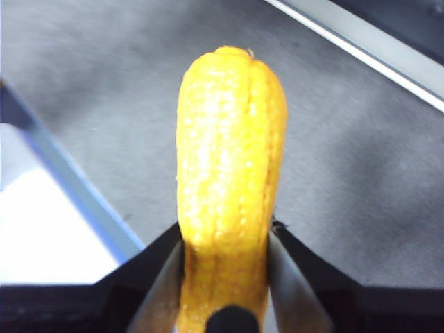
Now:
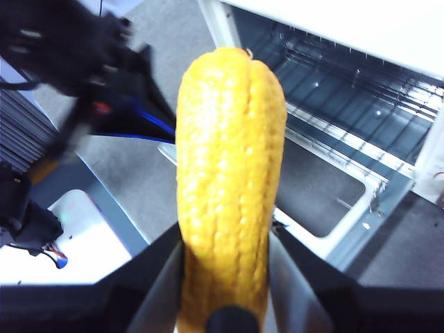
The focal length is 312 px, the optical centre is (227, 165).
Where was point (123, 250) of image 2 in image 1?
[70, 207]
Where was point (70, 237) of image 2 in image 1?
[1, 189]
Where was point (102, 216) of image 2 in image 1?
[39, 161]
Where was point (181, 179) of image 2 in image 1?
moved
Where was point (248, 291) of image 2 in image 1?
moved
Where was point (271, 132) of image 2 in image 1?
moved
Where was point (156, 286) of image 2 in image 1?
on the gripper
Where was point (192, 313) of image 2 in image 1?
moved
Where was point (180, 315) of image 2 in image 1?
moved
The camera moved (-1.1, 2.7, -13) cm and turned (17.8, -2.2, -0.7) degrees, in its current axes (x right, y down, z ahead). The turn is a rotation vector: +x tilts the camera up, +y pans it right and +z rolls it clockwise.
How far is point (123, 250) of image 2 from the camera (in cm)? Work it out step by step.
Match in image 1: (70, 207)
Lens distortion: small
Corrected for the turn = (70, 207) rotated by (-17.8, 2.2, 0.7) degrees = (70, 310)
Disparity in y = 310 − 250 = 60 px
Pixels from centre = 310 − 165 = 145 px
Depth = (focal length × move down − pixels from centre × move ahead) / disparity = (312 × 2.7 − 145 × (-13)) / 60 = (842.4 − (-1885)) / 60 = 2727.4 / 60 = 45.5 cm
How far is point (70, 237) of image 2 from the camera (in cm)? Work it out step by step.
Match in image 1: (1, 189)
Lens distortion: small
Corrected for the turn = (1, 189) rotated by (-17.8, 2.2, 0.7) degrees = (2, 287)
Disparity in x = 2 − 70 = -68 px
Pixels from centre = 2 − 227 = -225 px
Depth = (focal length × move right − pixels from centre × move ahead) / disparity = (312 × (-1.1) − (-225) × (-13)) / (-68) = (-343.2 − 2925) / (-68) = -3268.2 / (-68) = 48.1 cm
